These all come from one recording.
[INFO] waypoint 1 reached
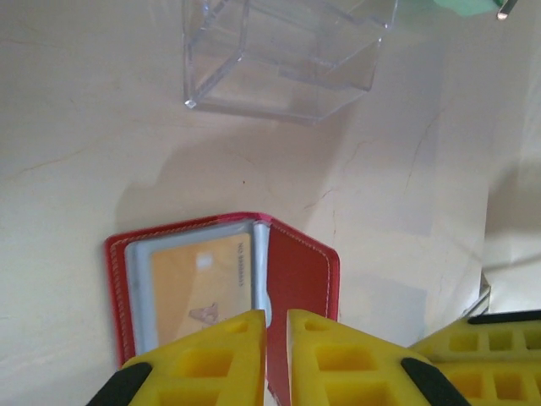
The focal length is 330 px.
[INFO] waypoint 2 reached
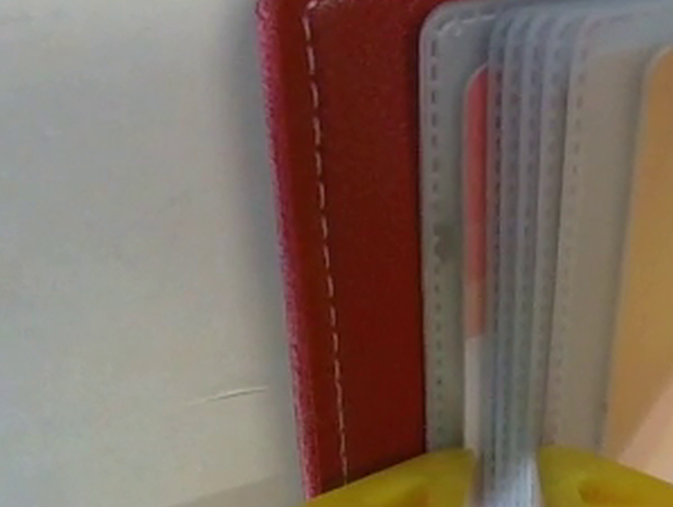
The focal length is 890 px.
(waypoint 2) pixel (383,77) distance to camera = 2.8 inches.
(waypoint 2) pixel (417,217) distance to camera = 3.1 inches.
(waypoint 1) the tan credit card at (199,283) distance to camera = 7.1 inches.
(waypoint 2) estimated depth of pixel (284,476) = 3.7 inches.
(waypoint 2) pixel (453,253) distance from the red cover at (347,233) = 0.4 inches.
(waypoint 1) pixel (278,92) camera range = 8.4 inches.
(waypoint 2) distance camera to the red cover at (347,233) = 3.0 inches.
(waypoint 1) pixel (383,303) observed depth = 13.5 inches.
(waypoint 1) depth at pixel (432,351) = 4.8 inches.
